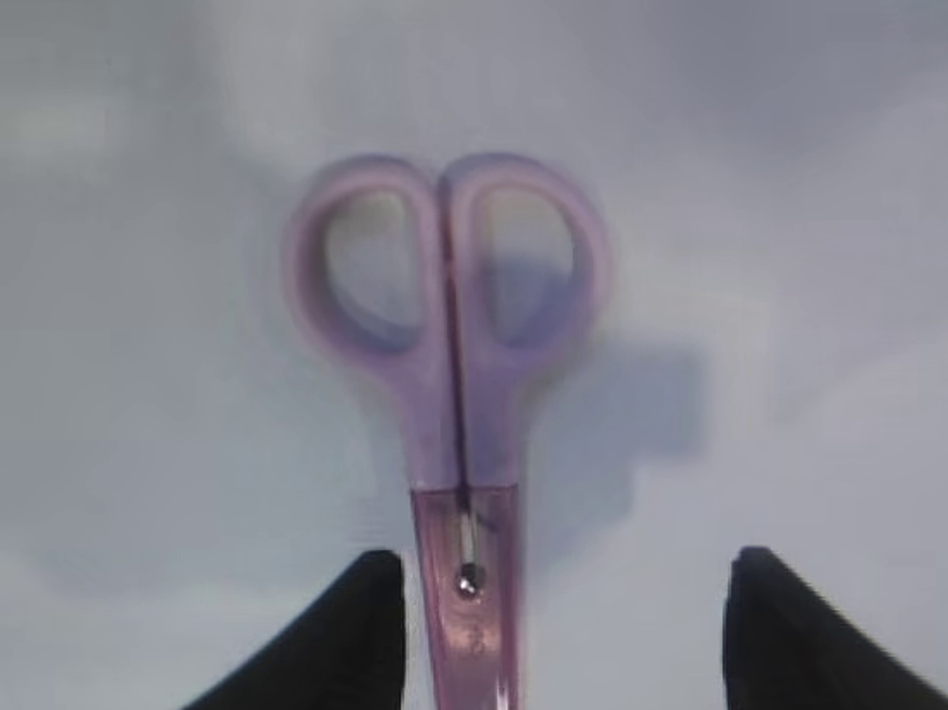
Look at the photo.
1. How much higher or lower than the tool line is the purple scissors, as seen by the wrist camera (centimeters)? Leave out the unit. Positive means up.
+2.1
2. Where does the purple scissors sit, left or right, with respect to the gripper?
left
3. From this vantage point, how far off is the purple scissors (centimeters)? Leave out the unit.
14.5
